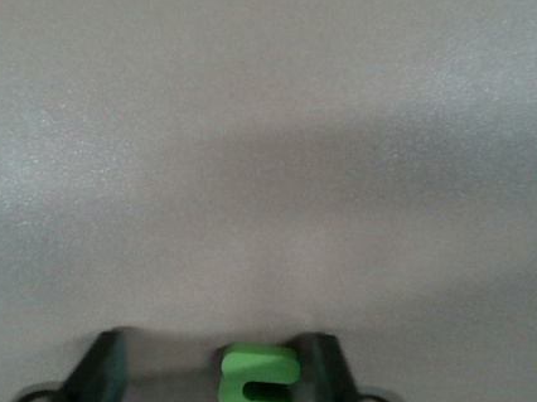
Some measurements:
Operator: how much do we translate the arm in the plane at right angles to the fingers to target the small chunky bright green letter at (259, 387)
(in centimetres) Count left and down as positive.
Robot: [-1.4, +0.0]
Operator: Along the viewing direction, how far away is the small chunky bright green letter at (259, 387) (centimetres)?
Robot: 15.3
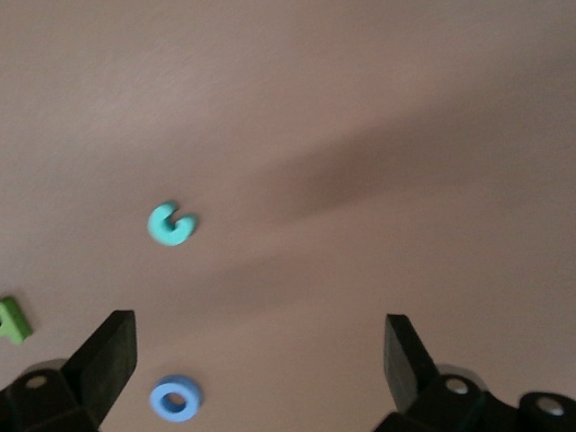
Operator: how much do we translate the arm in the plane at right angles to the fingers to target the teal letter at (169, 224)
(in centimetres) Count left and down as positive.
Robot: [+6.3, -2.2]
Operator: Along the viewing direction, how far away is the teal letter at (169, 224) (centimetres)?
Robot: 26.4
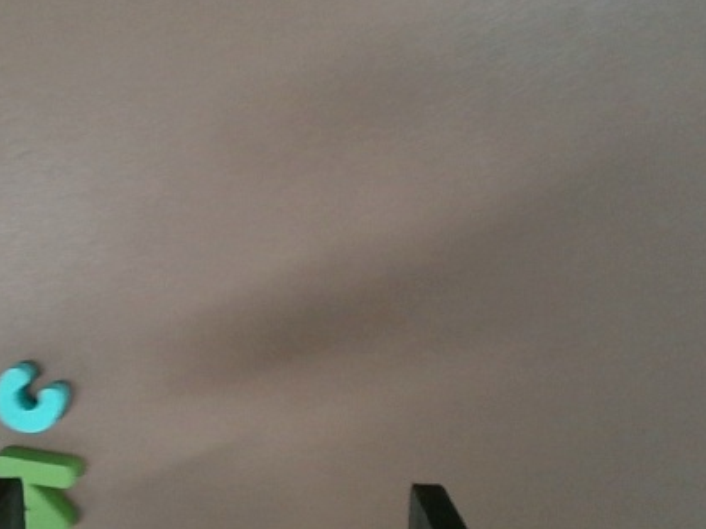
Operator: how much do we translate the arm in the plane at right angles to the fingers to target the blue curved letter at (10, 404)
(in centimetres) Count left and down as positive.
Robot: [+8.0, -0.5]
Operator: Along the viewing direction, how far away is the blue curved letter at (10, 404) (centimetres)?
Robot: 23.9
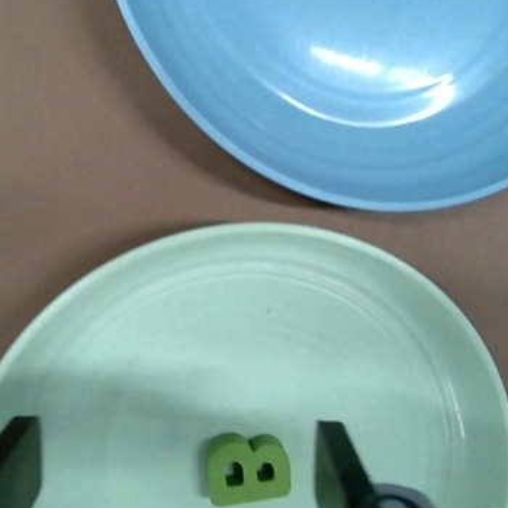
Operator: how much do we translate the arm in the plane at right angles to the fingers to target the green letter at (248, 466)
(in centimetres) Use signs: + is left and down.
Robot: [-2.3, +2.2]
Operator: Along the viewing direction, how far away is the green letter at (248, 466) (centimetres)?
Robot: 20.3
